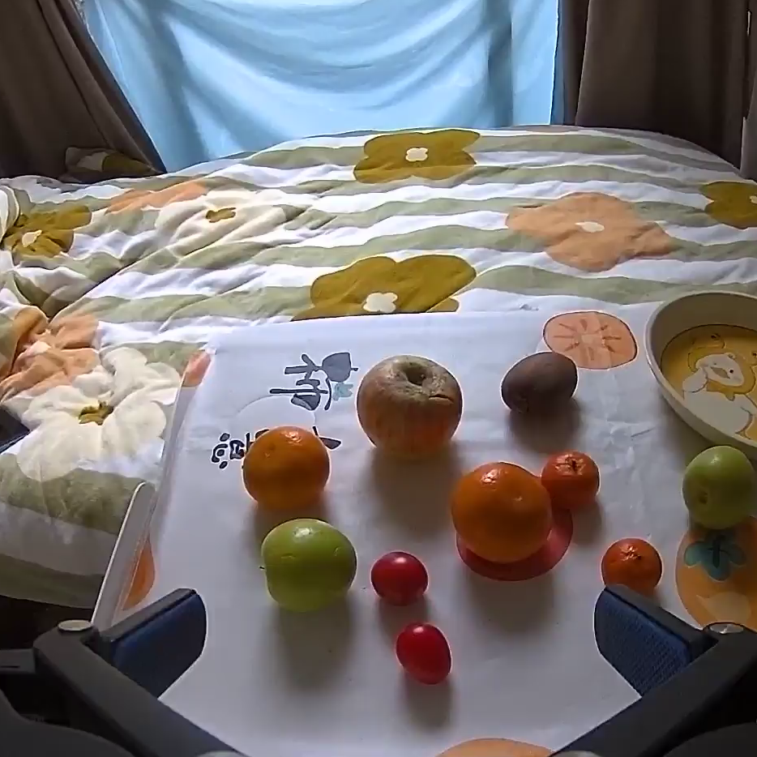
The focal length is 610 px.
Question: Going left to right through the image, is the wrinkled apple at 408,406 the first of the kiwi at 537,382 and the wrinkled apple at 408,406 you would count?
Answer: Yes.

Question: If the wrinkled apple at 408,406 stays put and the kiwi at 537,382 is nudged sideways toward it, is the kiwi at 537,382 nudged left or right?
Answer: Left.

